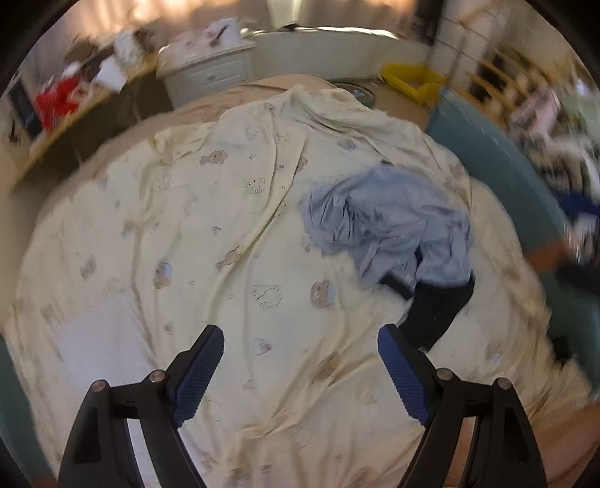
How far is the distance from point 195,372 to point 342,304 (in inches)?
13.44

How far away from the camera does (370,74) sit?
152.0 centimetres

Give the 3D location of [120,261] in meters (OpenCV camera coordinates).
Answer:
(-0.403, -0.001, 0.400)

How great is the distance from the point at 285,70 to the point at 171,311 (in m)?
1.71

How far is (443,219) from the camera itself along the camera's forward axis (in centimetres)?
38.3

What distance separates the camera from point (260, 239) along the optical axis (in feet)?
1.43

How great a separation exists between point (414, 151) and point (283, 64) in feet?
4.55

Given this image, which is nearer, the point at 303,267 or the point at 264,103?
the point at 303,267

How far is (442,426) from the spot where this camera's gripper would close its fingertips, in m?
0.10

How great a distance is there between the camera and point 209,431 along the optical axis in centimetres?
29.2

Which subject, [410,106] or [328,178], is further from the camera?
[410,106]

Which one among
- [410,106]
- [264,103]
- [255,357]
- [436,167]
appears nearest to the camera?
[255,357]

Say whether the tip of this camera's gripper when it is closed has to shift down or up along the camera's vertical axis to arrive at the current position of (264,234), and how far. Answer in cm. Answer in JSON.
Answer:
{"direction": "up", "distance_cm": 8.7}

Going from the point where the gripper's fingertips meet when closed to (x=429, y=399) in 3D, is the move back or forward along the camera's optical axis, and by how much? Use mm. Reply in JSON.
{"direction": "back", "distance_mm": 73}

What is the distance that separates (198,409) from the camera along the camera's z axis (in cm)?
30.6

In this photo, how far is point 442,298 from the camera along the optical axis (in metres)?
0.38

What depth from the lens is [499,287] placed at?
0.39m

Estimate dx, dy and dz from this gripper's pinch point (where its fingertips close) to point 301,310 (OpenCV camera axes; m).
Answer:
(0.000, 0.047, 0.256)

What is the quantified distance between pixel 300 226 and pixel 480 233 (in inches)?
16.38

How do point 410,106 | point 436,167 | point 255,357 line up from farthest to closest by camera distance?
point 410,106
point 436,167
point 255,357

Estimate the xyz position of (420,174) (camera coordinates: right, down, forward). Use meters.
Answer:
(0.285, -0.210, 0.475)

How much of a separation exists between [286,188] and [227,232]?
161 millimetres

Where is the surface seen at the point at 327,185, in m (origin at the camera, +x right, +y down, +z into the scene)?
(0.058, -0.170, 0.493)

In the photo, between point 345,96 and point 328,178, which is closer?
point 328,178

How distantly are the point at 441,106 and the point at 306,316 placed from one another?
58.1 cm

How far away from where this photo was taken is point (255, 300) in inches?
15.24

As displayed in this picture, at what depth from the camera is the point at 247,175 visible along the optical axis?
500 millimetres
